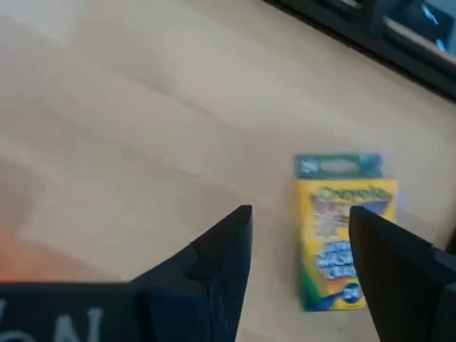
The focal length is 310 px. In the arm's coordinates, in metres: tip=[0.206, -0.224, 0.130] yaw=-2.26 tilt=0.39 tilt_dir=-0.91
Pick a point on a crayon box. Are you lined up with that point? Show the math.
Crayon box: at (339, 233)
Where the gripper would land: (270, 200)
Error right in the image ≈ 0.048 m
Error up in the image ≈ -0.022 m
Image right, in the arm's axes = (cos(yaw), sin(yaw)) = (cos(-2.26), sin(-2.26)) = (-0.636, -0.772)
Image up, in the arm's axes = (-sin(yaw), cos(yaw)) = (0.772, -0.636)
Move = error right × image right + error up × image up = 0.048 × (-0.636, -0.772) + (-0.022) × (0.772, -0.636) = (-0.048, -0.023) m
New position = tip + move = (0.206, -0.224) + (-0.048, -0.023) = (0.158, -0.247) m
Distance to move = √((-0.048)² + (-0.023)²) = 0.053 m
Lined up (within 0.02 m)? 0.053 ≥ 0.02, so no
